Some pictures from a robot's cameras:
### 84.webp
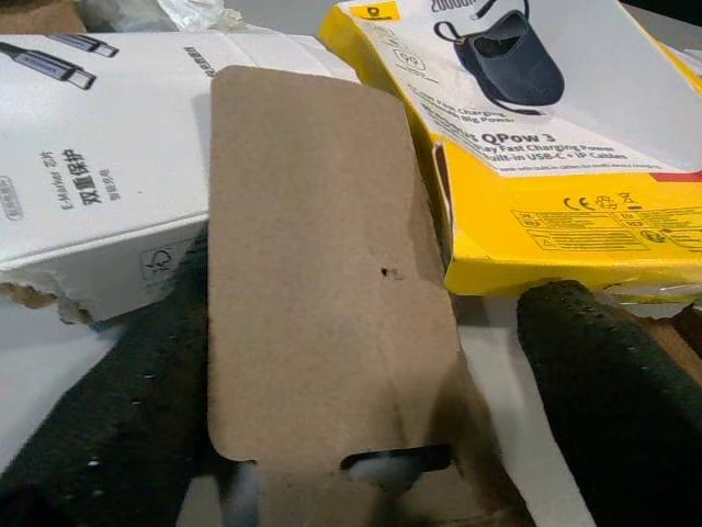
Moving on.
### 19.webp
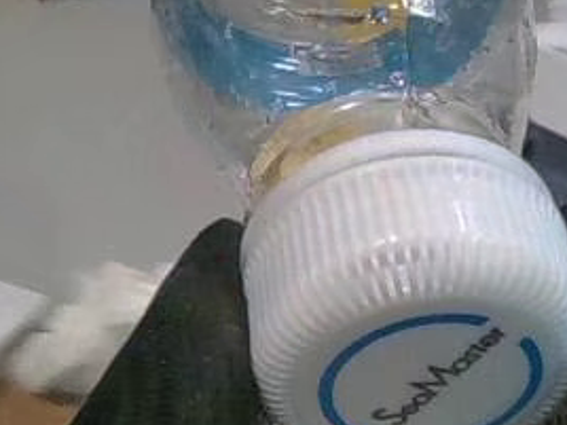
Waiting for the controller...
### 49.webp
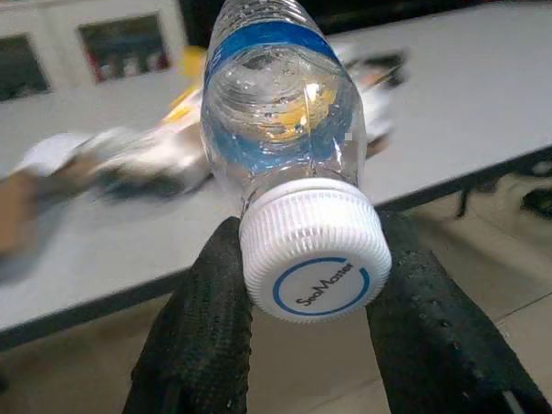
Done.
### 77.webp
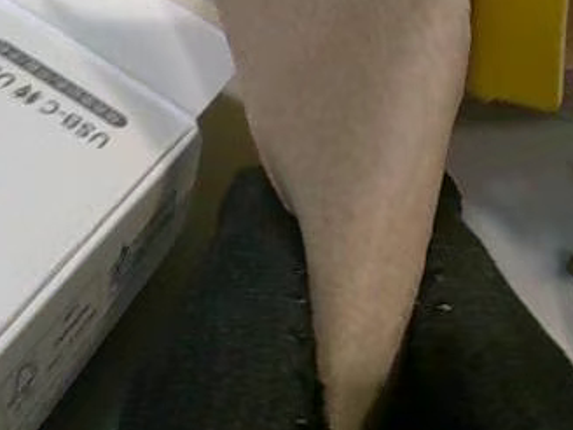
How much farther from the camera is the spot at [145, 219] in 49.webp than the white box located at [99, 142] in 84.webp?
221 mm
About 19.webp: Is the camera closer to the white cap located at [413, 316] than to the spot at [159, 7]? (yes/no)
yes
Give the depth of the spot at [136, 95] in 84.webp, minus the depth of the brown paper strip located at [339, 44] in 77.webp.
30 mm
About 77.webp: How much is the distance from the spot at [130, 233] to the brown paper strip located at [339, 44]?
~37 mm
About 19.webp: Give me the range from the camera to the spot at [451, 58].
~98 mm
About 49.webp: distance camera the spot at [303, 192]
~70 mm
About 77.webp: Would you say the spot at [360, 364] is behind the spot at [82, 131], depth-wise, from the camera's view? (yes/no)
no
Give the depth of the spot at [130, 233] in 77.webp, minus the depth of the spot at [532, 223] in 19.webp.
23 mm
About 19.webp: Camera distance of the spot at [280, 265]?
~72 mm
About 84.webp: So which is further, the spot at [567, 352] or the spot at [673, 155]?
the spot at [673, 155]
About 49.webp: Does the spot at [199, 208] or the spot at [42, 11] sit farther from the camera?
the spot at [42, 11]
